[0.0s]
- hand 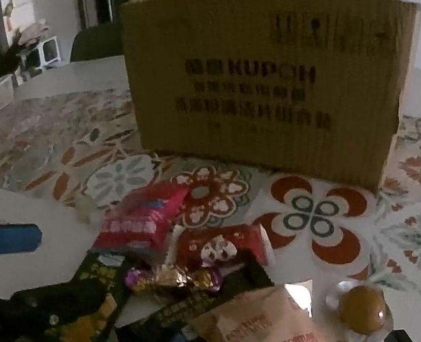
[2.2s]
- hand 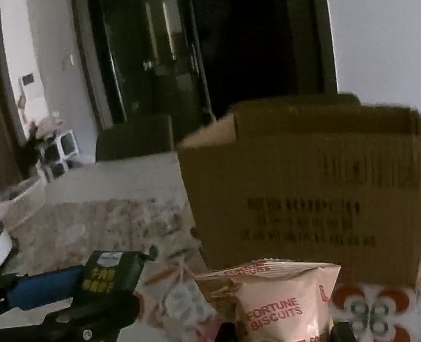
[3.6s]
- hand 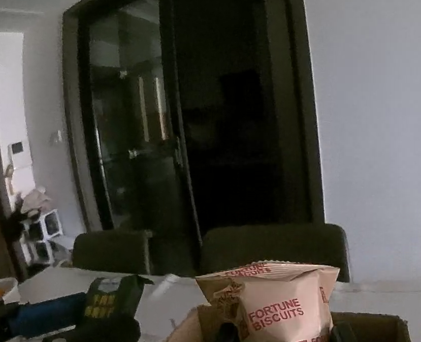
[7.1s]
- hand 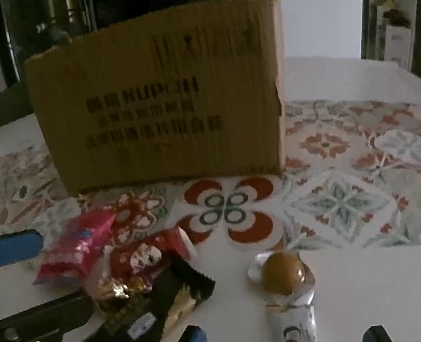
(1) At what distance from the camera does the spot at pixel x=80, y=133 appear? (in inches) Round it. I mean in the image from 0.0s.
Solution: 16 inches.
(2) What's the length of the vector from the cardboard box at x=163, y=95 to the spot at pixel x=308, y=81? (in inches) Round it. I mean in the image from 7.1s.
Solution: Somewhere around 14 inches.
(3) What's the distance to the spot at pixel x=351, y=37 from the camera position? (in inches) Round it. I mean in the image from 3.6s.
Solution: Roughly 47 inches.
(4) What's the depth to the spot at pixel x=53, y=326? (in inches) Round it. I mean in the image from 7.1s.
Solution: That's 5 inches.
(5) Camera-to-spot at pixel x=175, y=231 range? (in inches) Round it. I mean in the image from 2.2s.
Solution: 19 inches, roughly.
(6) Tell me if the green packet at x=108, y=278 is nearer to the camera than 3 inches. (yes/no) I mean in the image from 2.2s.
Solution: no
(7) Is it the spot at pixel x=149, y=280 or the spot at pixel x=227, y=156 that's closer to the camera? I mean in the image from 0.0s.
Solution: That would be the spot at pixel x=149, y=280.
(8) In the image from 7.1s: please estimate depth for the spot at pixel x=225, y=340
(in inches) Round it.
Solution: It's 6 inches away.
